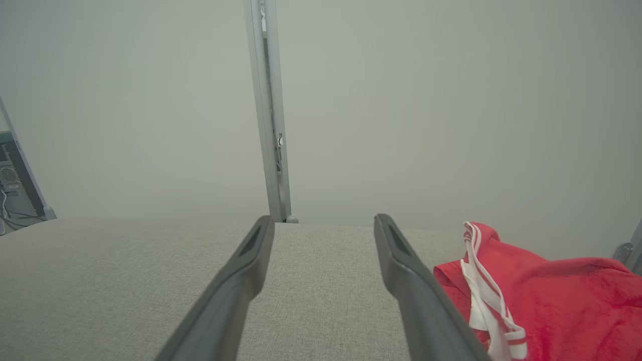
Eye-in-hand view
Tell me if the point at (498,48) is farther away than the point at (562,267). yes
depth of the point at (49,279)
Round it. 33cm
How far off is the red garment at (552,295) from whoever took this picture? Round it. 21cm
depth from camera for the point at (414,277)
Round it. 7cm
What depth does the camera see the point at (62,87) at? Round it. 72cm
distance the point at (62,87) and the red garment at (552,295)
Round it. 121cm
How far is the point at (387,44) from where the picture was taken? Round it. 56cm
